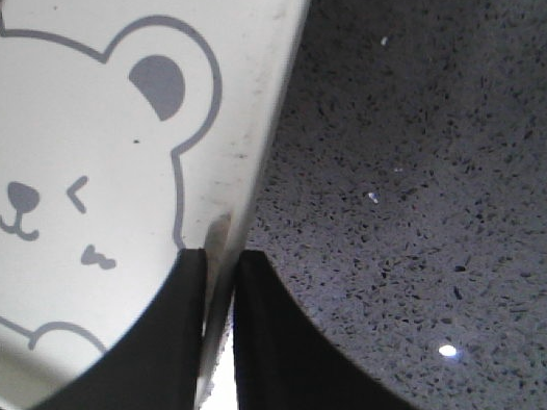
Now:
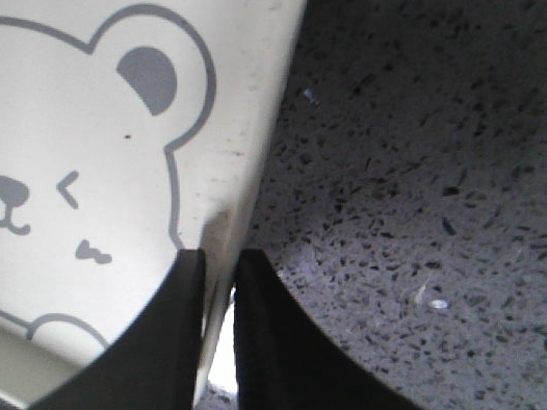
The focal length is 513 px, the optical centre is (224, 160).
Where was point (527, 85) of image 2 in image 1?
[508, 206]
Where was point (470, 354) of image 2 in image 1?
[469, 390]
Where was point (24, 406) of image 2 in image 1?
on the gripper
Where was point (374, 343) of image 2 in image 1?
[401, 381]
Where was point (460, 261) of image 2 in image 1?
[464, 319]
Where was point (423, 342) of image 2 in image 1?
[436, 380]
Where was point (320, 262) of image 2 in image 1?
[367, 314]
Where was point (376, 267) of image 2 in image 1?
[407, 320]
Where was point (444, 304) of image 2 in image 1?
[453, 350]
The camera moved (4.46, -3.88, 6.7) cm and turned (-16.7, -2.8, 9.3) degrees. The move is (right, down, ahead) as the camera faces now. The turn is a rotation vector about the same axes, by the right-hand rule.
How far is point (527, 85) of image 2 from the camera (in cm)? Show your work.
Same point in image 1: (508, 206)
Lens distortion: small
Corrected for the turn = (508, 206) rotated by (16.7, 2.8, -9.3) degrees = (542, 2)
Parallax in y = 2 - 85 = -83 px
Pixels from centre = 2 - 160 = -158 px
Depth = (focal length * move down - pixels from centre * move ahead) / parallax = (513 * (-3.88) - (-158) * 6.7) / (-83) = (-1990.44 - (-1058.6)) / (-83) = -931.84 / (-83) = 11.2 cm
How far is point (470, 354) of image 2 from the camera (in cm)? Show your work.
Same point in image 1: (469, 390)
Lens distortion: small
Corrected for the turn = (469, 390) rotated by (16.7, 2.8, -9.3) degrees = (503, 190)
Parallax in y = 190 - 354 = -164 px
Pixels from centre = 190 - 160 = 30 px
Depth = (focal length * move down - pixels from centre * move ahead) / parallax = (513 * (-3.88) - 30 * 6.7) / (-164) = (-1990.44 - 201) / (-164) = -2191.44 / (-164) = 13.4 cm
